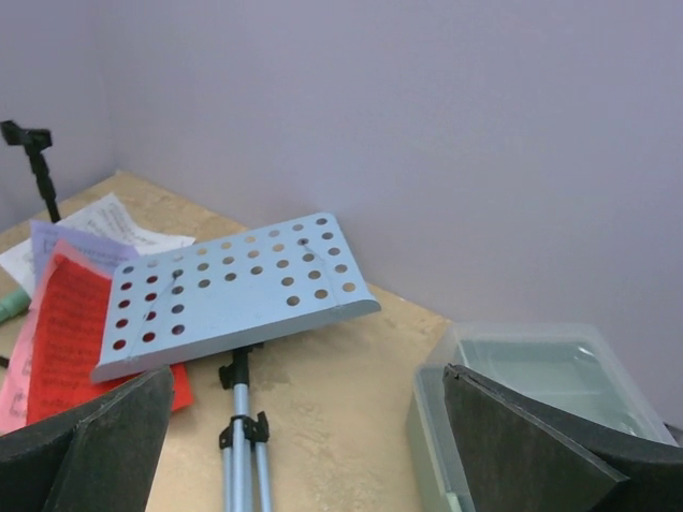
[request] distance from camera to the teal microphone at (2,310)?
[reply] It's roughly 0.668 meters from the lens.
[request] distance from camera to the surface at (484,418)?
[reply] It's roughly 0.113 meters from the lens.
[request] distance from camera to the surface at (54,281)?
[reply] It's roughly 0.658 meters from the lens.
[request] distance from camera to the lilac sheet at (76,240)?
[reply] It's roughly 0.737 meters from the lens.
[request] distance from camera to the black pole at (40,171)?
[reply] It's roughly 0.717 meters from the lens.
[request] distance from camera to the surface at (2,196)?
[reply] It's roughly 0.827 meters from the lens.
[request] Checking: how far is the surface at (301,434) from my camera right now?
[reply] About 0.621 meters.
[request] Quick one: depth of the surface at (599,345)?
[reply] The depth is 0.534 meters.
